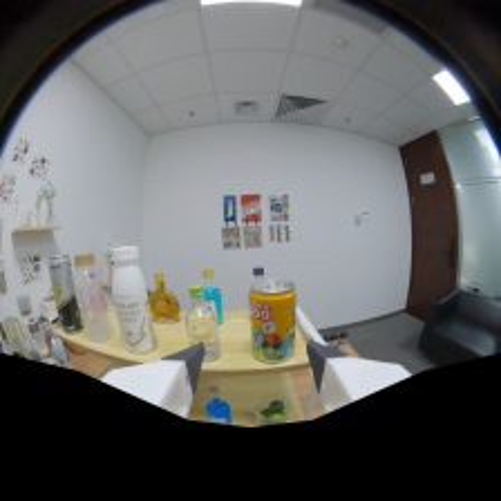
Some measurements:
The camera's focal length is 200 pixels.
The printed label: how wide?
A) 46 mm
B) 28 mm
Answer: A
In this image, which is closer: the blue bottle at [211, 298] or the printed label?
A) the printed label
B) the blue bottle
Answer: A
